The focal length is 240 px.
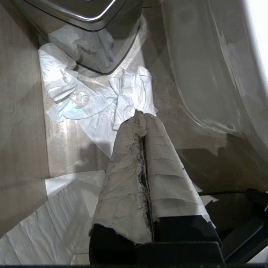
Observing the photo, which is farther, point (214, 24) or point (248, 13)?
point (214, 24)

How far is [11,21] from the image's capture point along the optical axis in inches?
18.12

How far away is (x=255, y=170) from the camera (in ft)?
2.002

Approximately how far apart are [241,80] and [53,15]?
0.256 metres

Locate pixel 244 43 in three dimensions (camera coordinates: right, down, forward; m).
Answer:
(0.094, -0.077, 0.214)

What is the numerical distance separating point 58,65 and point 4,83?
0.625 ft

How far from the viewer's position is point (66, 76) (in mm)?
574

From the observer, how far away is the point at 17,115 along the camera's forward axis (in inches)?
17.66

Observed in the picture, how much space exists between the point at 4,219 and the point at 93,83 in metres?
0.360

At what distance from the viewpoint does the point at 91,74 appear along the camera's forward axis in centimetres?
60.1

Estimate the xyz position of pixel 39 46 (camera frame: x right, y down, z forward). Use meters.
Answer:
(-0.238, -0.220, 0.596)

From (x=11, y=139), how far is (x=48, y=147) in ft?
0.586

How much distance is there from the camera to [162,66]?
0.614m

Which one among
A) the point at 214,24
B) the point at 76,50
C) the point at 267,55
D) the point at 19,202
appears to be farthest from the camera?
the point at 76,50

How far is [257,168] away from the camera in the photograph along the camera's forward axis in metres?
0.611

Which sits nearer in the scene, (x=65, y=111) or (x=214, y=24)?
(x=214, y=24)

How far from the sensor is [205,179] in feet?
1.979
